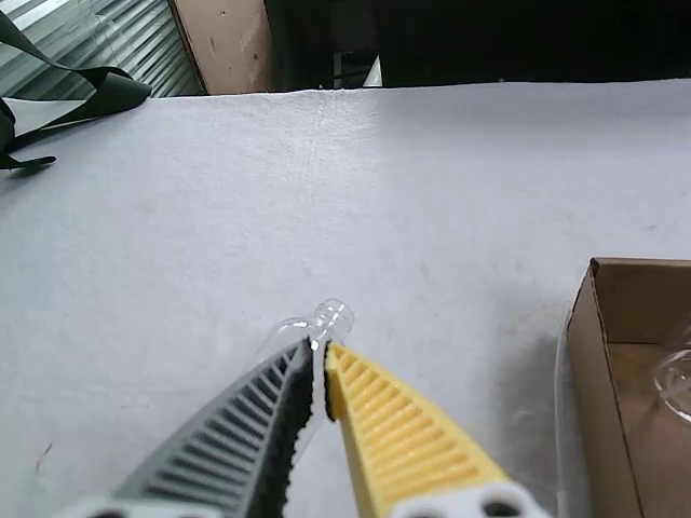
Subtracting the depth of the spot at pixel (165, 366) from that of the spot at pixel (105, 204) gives 0.121 meters.
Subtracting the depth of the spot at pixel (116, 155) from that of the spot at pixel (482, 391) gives -0.207 meters.
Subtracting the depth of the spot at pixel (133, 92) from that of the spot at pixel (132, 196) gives -0.128 meters.
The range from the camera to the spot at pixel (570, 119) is 0.429 meters.
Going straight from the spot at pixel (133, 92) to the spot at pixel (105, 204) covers 0.194 meters.
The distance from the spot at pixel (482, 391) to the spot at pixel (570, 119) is 0.289 meters.
